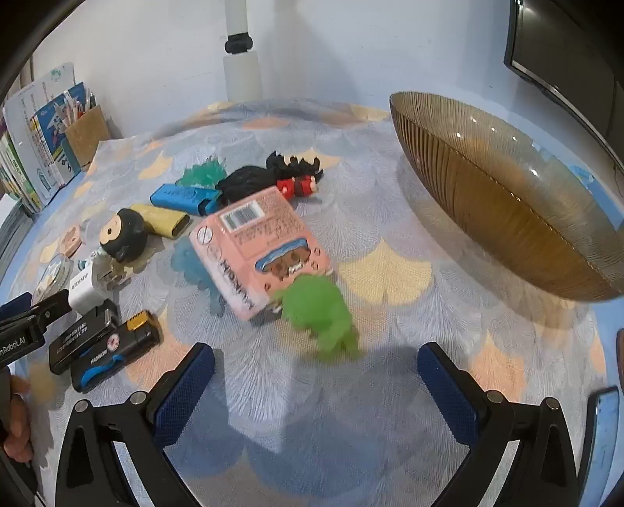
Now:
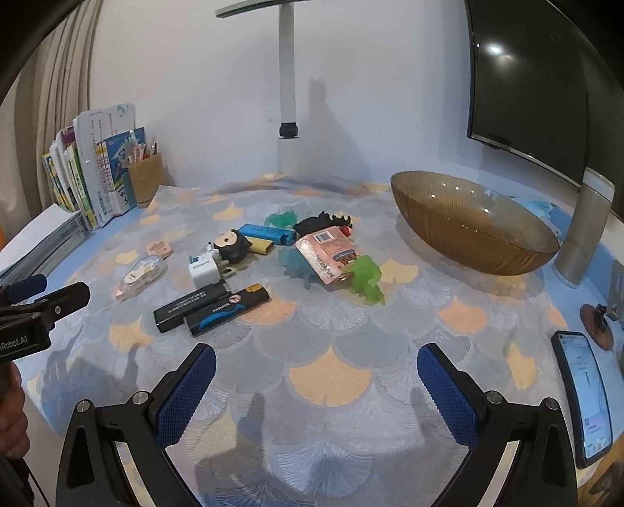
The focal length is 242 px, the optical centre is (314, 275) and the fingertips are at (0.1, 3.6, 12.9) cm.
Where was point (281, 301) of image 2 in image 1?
[177, 343]
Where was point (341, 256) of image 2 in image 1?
[275, 259]
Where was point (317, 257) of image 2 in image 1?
[224, 266]
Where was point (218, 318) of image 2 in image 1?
[97, 374]
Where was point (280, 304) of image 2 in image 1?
[174, 349]
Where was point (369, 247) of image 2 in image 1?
[347, 215]
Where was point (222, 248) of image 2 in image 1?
[105, 245]
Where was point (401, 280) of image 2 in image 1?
[397, 298]
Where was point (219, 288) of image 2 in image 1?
[100, 319]
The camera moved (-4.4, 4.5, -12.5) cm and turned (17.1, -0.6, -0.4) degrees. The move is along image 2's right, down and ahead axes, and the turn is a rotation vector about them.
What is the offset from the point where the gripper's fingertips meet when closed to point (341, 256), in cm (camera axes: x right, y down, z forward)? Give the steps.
Same point in image 1: (275, 259)
Lens distortion: small
With the camera's turn undone = (275, 259) rotated by (-17.1, 0.6, 0.4) degrees = (277, 332)
Parallax in y = 332 − 256 = 76 px
Pixels from centre = 332 − 275 = 57 px
Depth = (focal length × move down − pixels from centre × move ahead) ÷ parallax = (242 × 4.5 − 57 × (-12.5)) ÷ 76 = (1089 − (-712.5)) ÷ 76 = 1801.5 ÷ 76 = 23.7 cm
Right of the camera = (x − centre x) × depth ÷ focal length = (341 − 314) × 23.7 ÷ 242 = 2.6 cm
Down from the camera = (y − centre y) × depth ÷ focal length = (256 − 275) × 23.7 ÷ 242 = -1.9 cm
Offset = (right, down, depth) − fingertips = (2.6, -1.9, 23.7) − (0.1, 3.6, 12.9) = (2.5, -5.5, 10.8) cm
Between the fingers? no
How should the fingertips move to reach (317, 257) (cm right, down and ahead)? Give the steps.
Same point in image 1: (224, 266)
Lens distortion: small
With the camera's turn undone = (224, 266) rotated by (-17.1, 0.6, 0.4) degrees = (224, 339)
Parallax in x = 224 − 317 = -93 px
Pixels from centre = 224 − 314 = -90 px
Depth = (focal length × move right − pixels from centre × move ahead) ÷ parallax = (242 × (-4.4) − (-90) × (-12.5)) ÷ (-93) = (-1064.8 − 1125) ÷ (-93) = -2189.8 ÷ (-93) = 23.5 cm
Right of the camera = (x − centre x) × depth ÷ focal length = (317 − 314) × 23.5 ÷ 242 = 0.3 cm
Down from the camera = (y − centre y) × depth ÷ focal length = (257 − 275) × 23.5 ÷ 242 = -1.7 cm
Offset = (right, down, depth) − fingertips = (0.3, -1.7, 23.5) − (0.1, 3.6, 12.9) = (0.2, -5.3, 10.6) cm
Between the fingers? no
